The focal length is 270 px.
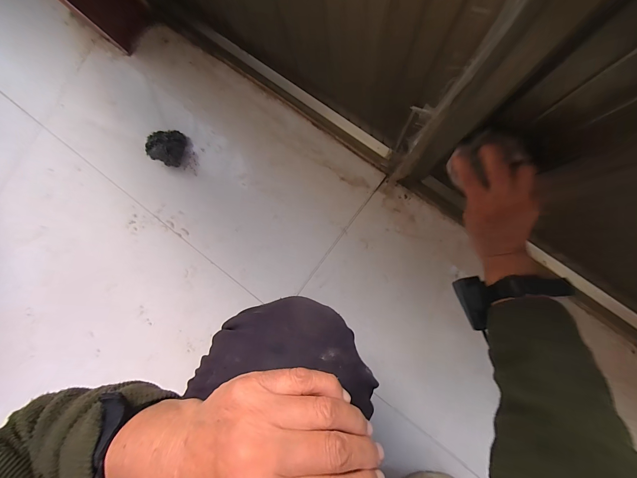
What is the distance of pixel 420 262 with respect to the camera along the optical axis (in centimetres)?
59.8

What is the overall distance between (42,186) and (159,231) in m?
0.345

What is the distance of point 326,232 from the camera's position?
0.622 m

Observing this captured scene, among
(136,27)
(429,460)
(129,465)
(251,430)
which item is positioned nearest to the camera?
(251,430)

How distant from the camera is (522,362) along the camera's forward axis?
279 millimetres

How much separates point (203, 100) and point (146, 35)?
0.733ft

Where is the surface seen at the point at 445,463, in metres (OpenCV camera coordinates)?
(0.276, 0.490, 0.599)

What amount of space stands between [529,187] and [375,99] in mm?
338

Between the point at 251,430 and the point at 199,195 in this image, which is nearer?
the point at 251,430

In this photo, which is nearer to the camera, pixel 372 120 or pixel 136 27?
pixel 372 120

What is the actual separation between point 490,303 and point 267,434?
0.307 m

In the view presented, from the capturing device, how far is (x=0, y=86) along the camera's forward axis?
2.708 feet

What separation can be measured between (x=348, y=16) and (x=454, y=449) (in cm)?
84.1

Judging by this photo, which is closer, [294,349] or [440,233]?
[294,349]

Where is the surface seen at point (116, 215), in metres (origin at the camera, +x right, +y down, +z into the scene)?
(-0.525, -0.062, 0.712)

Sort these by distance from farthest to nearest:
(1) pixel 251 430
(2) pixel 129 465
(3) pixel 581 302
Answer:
(3) pixel 581 302
(2) pixel 129 465
(1) pixel 251 430

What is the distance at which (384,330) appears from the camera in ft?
1.994

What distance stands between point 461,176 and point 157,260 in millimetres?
682

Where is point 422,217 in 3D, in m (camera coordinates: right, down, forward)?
(0.225, -0.047, 0.594)

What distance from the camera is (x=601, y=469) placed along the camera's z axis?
0.208 metres

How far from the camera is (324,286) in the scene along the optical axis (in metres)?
0.608

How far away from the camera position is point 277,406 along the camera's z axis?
0.521ft

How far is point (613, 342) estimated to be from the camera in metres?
0.533
